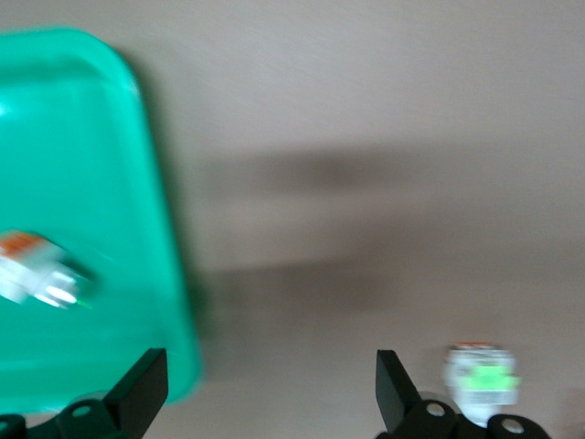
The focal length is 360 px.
- The tray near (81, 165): nearer than 100 mm to the end effector's fingertips?
- No
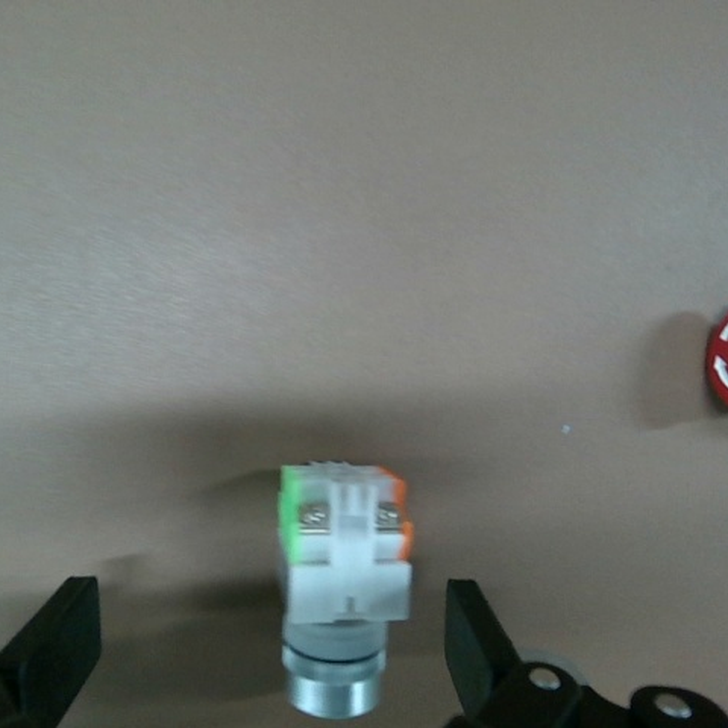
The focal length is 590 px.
- The whitish-grey green-faced button near (345, 583): nearer than 20 mm to the end effector's fingertips?
- No
